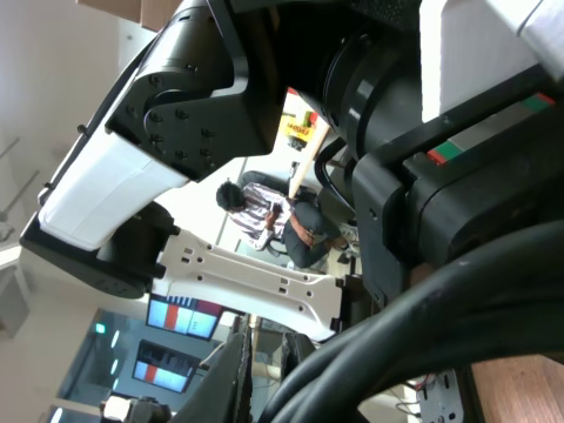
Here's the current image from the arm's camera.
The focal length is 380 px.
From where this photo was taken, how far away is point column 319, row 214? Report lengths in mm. Close to 2564 millimeters.
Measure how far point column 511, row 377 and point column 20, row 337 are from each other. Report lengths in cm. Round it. Straight line: 425 centimeters.
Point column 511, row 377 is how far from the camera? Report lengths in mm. Depth: 375 millimeters.
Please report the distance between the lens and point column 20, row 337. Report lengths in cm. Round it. Its depth is about 349 centimeters.
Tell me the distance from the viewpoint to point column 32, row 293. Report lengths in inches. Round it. That's 147 inches.
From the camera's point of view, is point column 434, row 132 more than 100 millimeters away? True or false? false
